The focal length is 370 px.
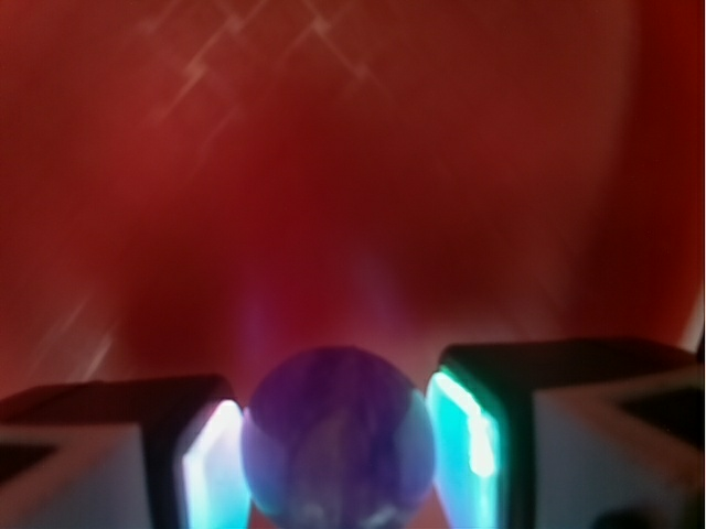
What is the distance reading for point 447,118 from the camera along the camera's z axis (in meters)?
0.078

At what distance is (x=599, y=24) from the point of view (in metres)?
0.074

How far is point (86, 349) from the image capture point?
0.086 meters

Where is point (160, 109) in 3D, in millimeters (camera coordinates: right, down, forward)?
(-36, -33, 73)

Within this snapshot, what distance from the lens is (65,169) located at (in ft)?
0.245

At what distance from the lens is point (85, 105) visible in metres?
0.072

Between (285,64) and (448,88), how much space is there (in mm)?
35

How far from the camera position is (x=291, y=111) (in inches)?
2.98

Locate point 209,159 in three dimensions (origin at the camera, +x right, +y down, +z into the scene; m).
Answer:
(-0.027, -0.024, 0.077)

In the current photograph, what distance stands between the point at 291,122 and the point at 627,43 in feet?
0.263

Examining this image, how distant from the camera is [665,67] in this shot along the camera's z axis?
0.077 meters

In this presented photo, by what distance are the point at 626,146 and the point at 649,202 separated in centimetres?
1.7

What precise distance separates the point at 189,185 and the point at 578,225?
0.304ft

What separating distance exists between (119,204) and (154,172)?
0.011 meters

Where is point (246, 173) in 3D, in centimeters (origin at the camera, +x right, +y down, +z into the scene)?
(-1.9, -2.1, 7.8)

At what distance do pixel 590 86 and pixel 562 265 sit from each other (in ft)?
0.140

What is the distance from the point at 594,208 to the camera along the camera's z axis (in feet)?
0.283

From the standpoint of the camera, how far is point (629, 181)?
85 mm
